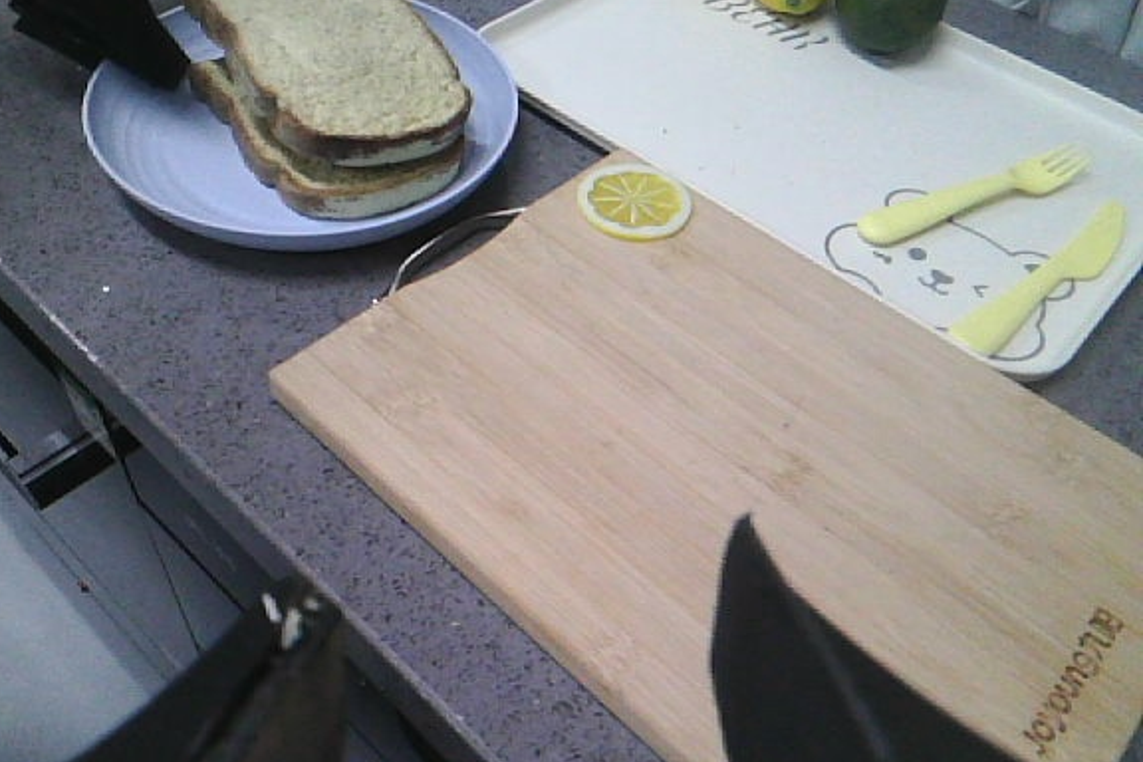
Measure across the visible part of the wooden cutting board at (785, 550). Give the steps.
Actual size ≈ 32.8 cm
Edges: (376, 307), (1122, 750)
Size in pixels = √((1122 - 376)² + (750 - 307)²) = 868 px
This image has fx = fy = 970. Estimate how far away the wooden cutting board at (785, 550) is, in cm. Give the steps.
Distance from the camera = focal length · actual size / size in pixels = 970 · 32.8 / 868 = 36.7 cm
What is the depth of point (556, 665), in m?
0.354
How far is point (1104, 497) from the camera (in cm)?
39.9
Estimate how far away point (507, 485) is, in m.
0.384
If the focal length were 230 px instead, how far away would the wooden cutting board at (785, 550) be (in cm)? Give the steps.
Distance from the camera = focal length · actual size / size in pixels = 230 · 32.8 / 868 = 8.7 cm
